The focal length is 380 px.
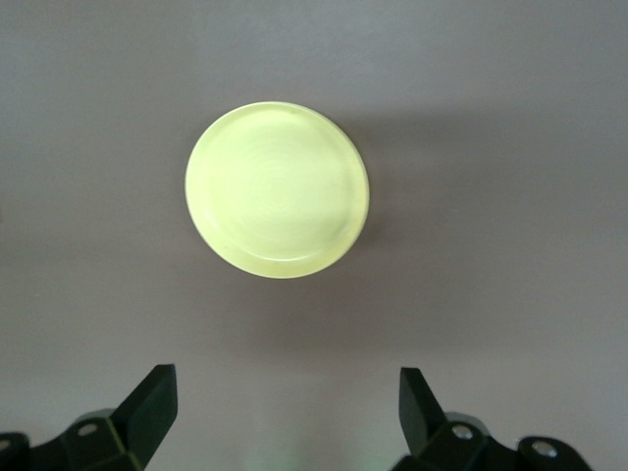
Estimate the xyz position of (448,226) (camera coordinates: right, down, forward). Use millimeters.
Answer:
(141, -12, 403)

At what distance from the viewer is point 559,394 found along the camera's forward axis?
1.555 feet

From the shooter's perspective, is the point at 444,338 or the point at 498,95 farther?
the point at 444,338

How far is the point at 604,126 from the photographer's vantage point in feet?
1.158

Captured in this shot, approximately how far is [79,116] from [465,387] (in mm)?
546

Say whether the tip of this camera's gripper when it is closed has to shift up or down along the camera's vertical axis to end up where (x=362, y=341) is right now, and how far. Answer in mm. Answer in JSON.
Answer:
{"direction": "down", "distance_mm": 70}

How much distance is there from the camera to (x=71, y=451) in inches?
3.79

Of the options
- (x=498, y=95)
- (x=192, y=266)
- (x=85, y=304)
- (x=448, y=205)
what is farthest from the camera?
(x=85, y=304)

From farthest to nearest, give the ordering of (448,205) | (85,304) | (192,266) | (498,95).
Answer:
(85,304) → (192,266) → (448,205) → (498,95)

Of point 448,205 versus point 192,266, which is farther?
point 192,266

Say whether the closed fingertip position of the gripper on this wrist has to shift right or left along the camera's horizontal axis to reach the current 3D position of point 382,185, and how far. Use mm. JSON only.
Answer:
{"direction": "right", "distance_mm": 79}

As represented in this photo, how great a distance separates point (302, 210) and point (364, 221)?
0.221 ft

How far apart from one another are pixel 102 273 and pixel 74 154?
0.145m

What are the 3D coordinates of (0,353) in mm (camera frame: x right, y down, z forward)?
(-442, 163, 527)

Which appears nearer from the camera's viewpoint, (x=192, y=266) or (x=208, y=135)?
(x=208, y=135)

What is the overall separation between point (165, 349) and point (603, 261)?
53.2cm

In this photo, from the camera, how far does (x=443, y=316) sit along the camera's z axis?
1.460ft

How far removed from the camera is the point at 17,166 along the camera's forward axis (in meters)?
0.417

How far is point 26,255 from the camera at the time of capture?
0.461 meters

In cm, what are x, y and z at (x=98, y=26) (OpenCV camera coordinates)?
(-20.6, -19.9, 35.6)

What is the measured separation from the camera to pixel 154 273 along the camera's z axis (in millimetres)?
456

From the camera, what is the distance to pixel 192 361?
0.503m

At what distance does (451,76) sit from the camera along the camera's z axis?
34.8 cm

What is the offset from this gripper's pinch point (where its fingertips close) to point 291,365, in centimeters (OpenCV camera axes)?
(-2.1, 10.7, 32.8)

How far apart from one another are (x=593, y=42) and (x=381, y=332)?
35.4 cm

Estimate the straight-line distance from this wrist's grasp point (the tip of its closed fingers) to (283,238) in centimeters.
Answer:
26.7

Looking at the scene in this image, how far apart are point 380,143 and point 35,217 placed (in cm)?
40.3
